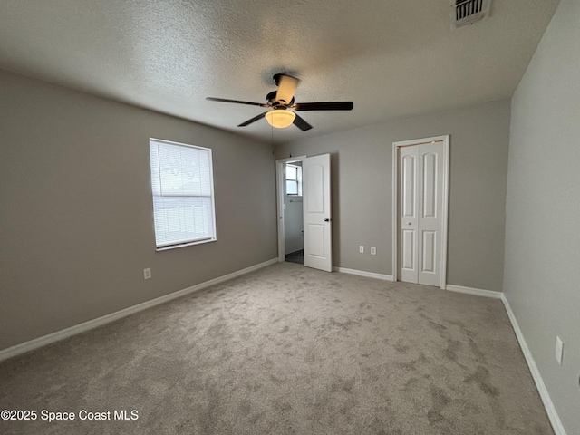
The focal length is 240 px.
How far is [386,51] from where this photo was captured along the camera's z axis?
5.96ft

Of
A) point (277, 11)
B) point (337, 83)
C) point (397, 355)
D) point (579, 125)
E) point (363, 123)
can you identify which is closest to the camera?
point (579, 125)

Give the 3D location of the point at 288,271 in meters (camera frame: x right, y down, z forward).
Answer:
(-0.02, 0.97, 4.25)

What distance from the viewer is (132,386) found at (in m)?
1.62

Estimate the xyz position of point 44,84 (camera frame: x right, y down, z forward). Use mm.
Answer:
(-2232, -1209, 2145)

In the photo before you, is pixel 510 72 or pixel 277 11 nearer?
pixel 277 11

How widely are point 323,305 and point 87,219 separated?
271 centimetres

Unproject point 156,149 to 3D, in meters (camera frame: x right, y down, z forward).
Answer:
(-1.71, -0.86, 3.01)

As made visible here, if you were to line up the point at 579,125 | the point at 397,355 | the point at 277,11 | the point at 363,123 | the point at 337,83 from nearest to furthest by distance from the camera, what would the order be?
the point at 579,125, the point at 277,11, the point at 397,355, the point at 337,83, the point at 363,123

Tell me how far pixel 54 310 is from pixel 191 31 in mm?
2691

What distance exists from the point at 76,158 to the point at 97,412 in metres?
2.20

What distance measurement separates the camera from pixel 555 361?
134 centimetres

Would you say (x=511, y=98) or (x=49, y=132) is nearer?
(x=49, y=132)

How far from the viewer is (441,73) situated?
217cm

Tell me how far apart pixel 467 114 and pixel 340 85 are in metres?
1.83

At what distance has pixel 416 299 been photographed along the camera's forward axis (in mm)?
2926

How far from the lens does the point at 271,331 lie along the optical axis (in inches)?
89.9

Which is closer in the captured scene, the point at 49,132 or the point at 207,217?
the point at 49,132

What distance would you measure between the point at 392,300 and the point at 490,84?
100 inches

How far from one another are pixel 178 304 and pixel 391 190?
3.33 meters

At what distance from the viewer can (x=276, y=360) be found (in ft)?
6.09

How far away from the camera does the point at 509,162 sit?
8.84ft

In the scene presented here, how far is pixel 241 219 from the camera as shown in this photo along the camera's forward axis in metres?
4.14
